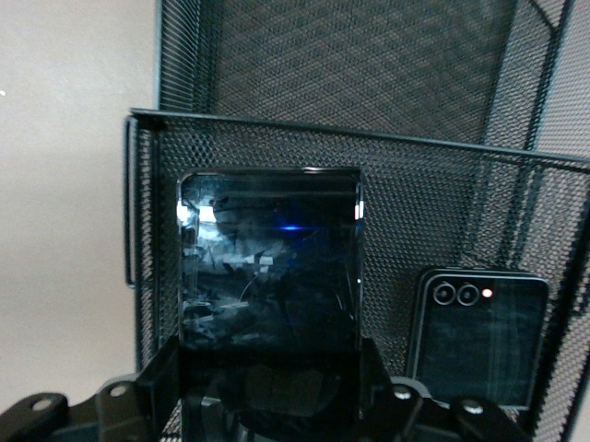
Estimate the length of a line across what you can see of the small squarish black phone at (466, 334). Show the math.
Physical size ≈ 7.9 cm
Edges: (411, 326), (540, 345)
Apparent size = √((540 − 411)² + (345 − 326)²) = 130 px
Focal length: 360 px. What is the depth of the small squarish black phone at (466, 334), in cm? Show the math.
Depth = focal length × physical size ÷ apparent size = 360 × 7.9 ÷ 130 = 21.9 cm
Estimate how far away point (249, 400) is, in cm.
14.6
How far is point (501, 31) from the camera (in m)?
0.296
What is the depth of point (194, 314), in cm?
14.5
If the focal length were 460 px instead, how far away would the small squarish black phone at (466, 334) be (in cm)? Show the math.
Depth = focal length × physical size ÷ apparent size = 460 × 7.9 ÷ 130 = 28.0 cm
